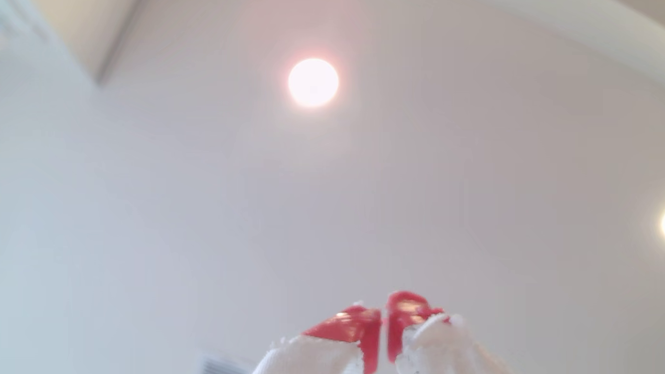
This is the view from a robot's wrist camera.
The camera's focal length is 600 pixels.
Checking: how far is point 590,176 from my camera right now, in m? No need to be exact. Leave out the unit. 0.62
distance camera point 444,234
[m] No need to be exact. Leave out the unit. 0.60
Check whether the distance from the camera to point 274,152 is below 0.4 m. no
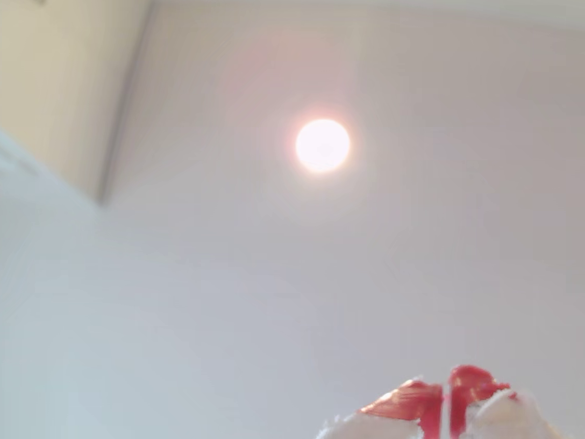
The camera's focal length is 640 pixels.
Checking: how far is point 310,55 from my camera right now, in m? No need to be exact. Leave out the unit. 0.66
distance camera point 240,124
[m] No need to be exact. Leave out the unit. 0.65
Check whether the distance from the camera to point 577,145 is below 0.25 m. no
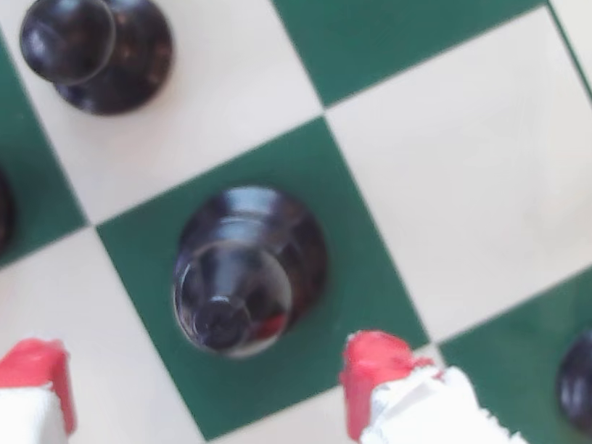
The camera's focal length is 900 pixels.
Checking: how far is point 265,199 from my camera right now, in m? No need to be exact. Leave out the unit. 0.12
distance camera point 529,160
[m] No need to be exact. Leave out the unit. 0.13
Check whether the distance from the camera to point 540,340 is below 0.29 m. yes
